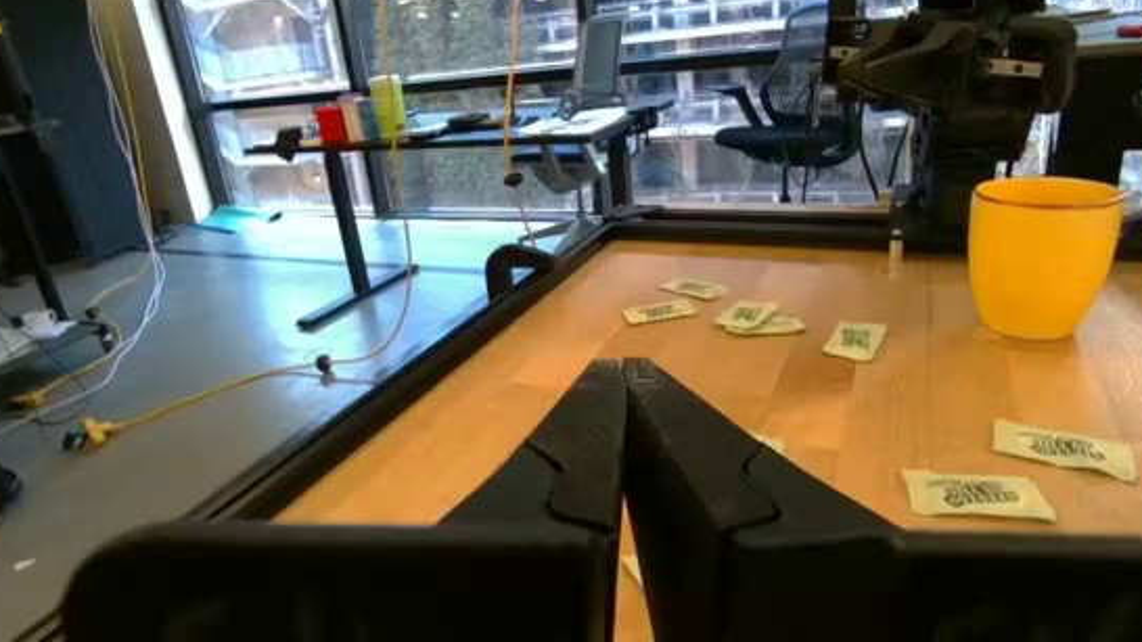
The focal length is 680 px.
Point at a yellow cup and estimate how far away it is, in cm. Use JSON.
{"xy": [1046, 220], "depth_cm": 44.9}
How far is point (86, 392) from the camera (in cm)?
265.2
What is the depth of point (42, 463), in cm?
221.6
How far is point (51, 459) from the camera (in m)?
2.240
